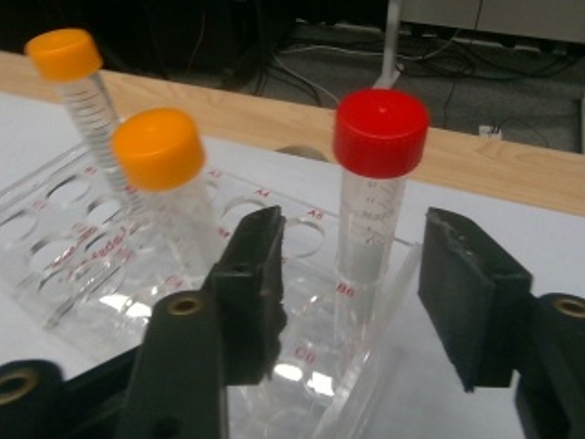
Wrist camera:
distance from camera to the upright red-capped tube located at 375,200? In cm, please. 9.6 centimetres
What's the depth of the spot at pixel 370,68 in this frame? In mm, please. 1712 millimetres
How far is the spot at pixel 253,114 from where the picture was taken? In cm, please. 36.6 centimetres
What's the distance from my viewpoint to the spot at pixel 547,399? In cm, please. 6.2 centimetres
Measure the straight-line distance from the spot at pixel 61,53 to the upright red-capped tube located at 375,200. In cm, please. 12.0 centimetres
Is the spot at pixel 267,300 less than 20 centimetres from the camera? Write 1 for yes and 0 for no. 1
